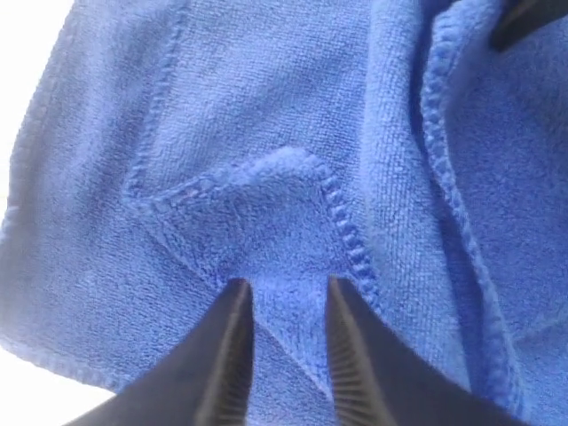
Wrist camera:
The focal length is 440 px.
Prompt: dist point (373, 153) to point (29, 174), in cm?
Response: 10.3

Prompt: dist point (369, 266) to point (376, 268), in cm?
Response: 0.3

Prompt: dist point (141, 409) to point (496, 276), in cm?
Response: 11.2

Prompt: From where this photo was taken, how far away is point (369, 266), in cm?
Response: 12.7

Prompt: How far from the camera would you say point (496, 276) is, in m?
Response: 0.135

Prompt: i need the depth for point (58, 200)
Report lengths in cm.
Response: 13.6

